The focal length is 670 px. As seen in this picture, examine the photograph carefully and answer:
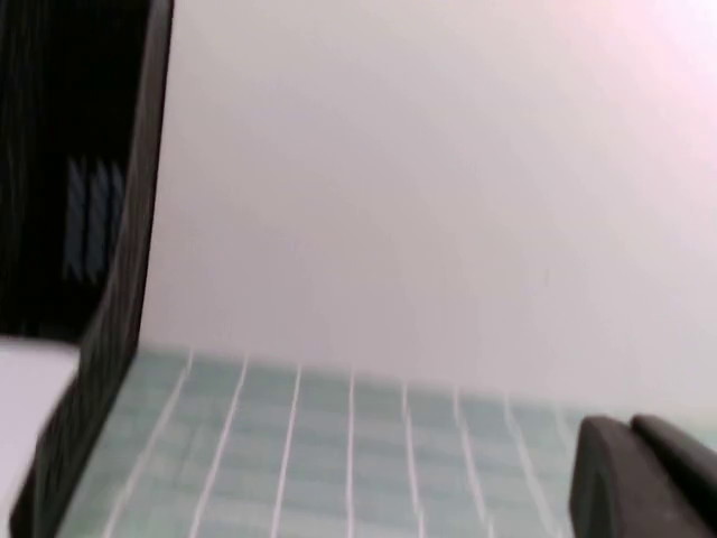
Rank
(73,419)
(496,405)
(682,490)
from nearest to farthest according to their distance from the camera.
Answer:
(682,490)
(73,419)
(496,405)

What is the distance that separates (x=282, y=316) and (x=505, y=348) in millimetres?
198

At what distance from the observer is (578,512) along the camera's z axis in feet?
0.369

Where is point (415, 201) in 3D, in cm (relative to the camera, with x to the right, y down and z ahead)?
(5.3, -6.2, 55.0)

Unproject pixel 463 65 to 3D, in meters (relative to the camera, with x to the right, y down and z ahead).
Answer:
(0.086, -0.160, 0.514)

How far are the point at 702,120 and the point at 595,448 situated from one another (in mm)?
524

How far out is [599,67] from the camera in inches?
20.54

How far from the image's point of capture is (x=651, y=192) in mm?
561

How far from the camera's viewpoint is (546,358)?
0.605 metres

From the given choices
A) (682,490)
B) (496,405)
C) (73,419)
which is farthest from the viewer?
(496,405)

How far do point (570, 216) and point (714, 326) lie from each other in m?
0.176

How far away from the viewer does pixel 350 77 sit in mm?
513

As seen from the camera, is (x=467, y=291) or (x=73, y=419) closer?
(x=73, y=419)

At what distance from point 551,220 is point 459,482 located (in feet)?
0.762

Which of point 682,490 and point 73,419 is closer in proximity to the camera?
point 682,490

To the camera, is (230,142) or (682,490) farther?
(230,142)

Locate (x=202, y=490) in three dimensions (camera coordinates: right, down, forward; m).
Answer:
(-0.089, 0.129, 0.410)

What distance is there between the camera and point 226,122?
1.709ft

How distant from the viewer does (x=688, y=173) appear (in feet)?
1.828

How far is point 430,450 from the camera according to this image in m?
0.485

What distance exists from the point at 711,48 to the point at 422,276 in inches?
11.09

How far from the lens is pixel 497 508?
0.445 metres

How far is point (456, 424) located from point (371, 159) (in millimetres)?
217
